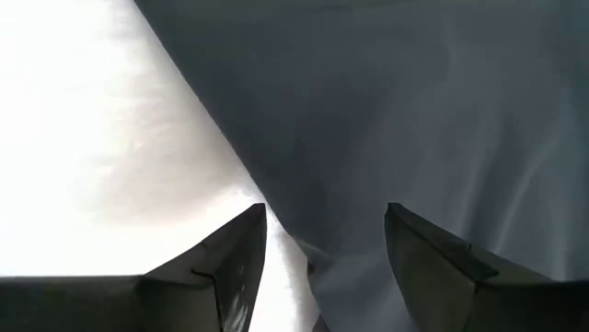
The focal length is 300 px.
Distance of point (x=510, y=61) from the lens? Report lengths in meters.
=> Around 0.192 m.
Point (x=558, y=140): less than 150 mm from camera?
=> no
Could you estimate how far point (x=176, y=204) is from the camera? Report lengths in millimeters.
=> Its depth is about 129 mm.
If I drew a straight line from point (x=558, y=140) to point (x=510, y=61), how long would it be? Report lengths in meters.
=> Close to 0.075 m.
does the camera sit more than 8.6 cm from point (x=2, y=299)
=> no
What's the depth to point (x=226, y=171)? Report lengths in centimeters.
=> Close to 13.5 cm.
